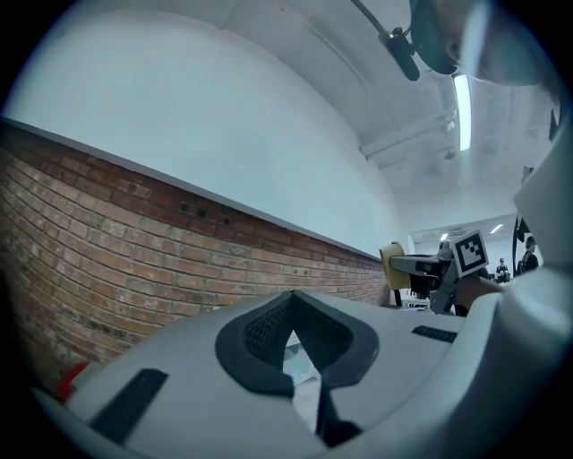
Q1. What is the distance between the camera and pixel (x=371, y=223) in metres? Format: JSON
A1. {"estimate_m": 1.38}

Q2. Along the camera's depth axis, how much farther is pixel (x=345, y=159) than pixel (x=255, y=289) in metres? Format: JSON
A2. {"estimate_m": 0.60}

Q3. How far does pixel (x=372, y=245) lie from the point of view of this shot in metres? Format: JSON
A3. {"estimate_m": 1.33}

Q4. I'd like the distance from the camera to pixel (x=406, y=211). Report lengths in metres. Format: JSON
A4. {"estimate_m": 2.70}

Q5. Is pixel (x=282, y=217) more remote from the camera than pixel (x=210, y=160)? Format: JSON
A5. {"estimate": true}

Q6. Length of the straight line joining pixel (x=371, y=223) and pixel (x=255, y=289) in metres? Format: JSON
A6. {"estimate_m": 1.37}

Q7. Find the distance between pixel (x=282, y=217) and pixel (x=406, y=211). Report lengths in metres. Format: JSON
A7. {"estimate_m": 3.62}

